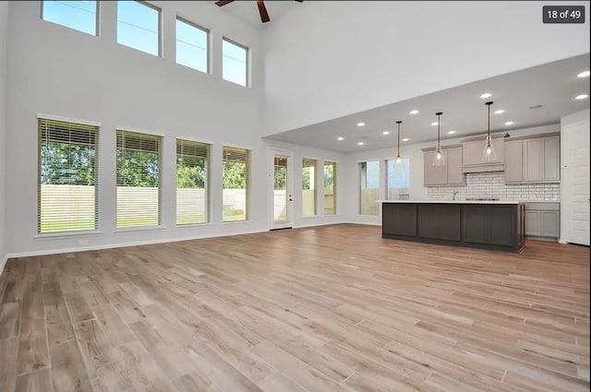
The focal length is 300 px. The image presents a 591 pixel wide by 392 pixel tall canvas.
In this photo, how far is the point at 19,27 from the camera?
4766 mm

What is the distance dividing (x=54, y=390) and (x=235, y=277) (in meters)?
2.04

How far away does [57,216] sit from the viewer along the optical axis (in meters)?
5.06

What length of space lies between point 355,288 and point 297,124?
4790 millimetres

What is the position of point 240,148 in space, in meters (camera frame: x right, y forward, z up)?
(-1.41, 7.73, 1.21)

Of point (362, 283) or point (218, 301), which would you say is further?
point (362, 283)

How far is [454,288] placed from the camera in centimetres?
309

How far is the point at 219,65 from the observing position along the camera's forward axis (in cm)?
731

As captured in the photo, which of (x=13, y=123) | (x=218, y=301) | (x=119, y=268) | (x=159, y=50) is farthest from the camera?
(x=159, y=50)

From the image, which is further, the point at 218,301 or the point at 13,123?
the point at 13,123

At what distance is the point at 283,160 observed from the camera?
8.86 m

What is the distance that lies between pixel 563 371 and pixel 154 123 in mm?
6714

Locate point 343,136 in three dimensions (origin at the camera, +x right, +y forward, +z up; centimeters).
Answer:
(129, 802, 158)

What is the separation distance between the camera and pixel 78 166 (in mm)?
5250

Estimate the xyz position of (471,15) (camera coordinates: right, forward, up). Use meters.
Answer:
(2.37, 4.04, 2.44)

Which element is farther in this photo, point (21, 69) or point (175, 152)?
point (175, 152)

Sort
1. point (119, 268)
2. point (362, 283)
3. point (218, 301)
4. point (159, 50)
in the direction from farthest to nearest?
1. point (159, 50)
2. point (119, 268)
3. point (362, 283)
4. point (218, 301)

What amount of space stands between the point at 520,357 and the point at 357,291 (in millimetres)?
1365

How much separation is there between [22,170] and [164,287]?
3.59 m

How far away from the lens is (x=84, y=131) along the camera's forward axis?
5.36 meters

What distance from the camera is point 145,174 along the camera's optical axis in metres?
6.04

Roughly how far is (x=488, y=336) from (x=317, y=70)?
5.95 m

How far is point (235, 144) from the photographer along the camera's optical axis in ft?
24.6
